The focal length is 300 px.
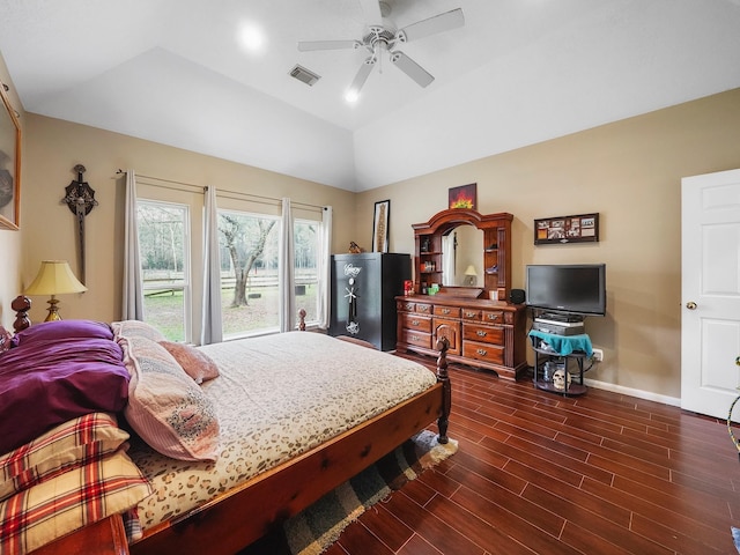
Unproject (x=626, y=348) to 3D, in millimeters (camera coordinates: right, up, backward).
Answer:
(2604, -723, -3025)

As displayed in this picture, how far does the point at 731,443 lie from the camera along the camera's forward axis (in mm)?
2158

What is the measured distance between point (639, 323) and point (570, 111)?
7.45 ft

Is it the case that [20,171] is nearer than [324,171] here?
Yes

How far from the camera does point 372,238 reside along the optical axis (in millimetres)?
5387

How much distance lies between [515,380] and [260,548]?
2.92m

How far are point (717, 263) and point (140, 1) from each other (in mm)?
4834

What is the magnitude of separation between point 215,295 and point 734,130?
540 centimetres

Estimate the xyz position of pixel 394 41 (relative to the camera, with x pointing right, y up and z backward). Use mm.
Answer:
(185, 1760, -2215)

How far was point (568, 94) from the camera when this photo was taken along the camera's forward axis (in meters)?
2.98

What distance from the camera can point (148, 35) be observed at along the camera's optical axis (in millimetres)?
2467

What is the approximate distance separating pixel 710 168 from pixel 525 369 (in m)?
2.55

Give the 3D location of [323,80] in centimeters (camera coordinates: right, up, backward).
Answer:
(-50, 209, -316)

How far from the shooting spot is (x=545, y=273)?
3252 millimetres

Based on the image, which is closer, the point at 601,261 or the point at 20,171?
the point at 20,171

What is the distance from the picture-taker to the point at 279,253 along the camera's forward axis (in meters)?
4.48

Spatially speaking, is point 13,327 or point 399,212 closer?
point 13,327

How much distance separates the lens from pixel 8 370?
109 centimetres

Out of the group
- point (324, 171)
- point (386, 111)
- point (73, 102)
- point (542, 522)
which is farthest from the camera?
point (324, 171)

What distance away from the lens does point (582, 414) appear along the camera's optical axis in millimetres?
2654

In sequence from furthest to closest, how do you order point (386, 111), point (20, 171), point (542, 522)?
1. point (386, 111)
2. point (20, 171)
3. point (542, 522)

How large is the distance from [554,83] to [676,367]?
294 cm

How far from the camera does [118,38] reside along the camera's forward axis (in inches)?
91.6
